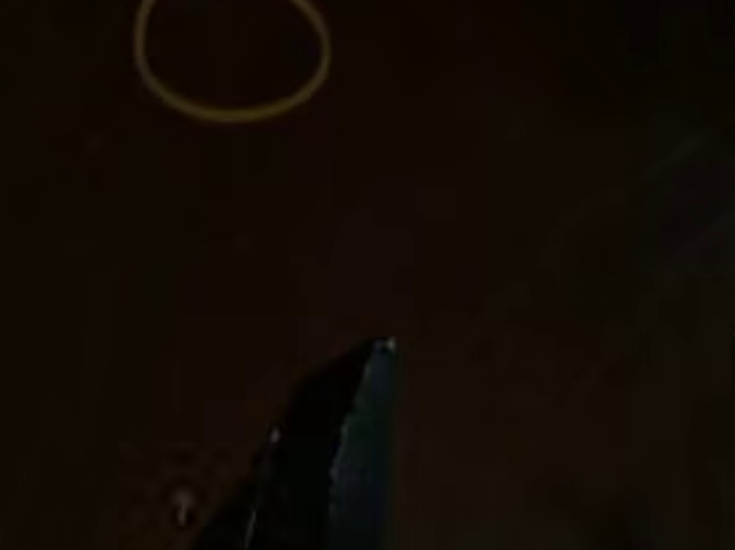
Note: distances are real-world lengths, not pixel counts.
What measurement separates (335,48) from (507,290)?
0.237ft

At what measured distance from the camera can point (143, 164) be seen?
9.12 inches

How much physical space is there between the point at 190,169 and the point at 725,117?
0.12m

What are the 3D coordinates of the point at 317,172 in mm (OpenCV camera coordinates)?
(-11, -23, 237)

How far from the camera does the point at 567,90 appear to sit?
0.820 ft

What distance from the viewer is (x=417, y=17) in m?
0.26

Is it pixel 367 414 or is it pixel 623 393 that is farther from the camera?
pixel 623 393

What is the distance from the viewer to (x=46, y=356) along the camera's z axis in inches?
8.46

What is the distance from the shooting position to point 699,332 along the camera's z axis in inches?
8.80

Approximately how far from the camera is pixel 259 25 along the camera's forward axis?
251mm

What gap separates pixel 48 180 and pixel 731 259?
5.81 inches

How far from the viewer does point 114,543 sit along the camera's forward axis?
195 mm

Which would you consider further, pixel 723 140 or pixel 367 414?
pixel 723 140

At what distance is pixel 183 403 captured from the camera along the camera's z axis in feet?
0.63

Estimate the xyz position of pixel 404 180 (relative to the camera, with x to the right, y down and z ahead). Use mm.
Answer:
(8, -21, 237)

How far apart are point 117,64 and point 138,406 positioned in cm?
8.3

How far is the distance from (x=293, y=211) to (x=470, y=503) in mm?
72

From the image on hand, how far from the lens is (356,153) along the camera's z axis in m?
0.24

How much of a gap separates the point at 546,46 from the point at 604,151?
0.104 feet

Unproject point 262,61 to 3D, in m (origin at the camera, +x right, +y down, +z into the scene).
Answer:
(-0.024, -0.049, 0.246)

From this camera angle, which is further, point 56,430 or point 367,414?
point 56,430
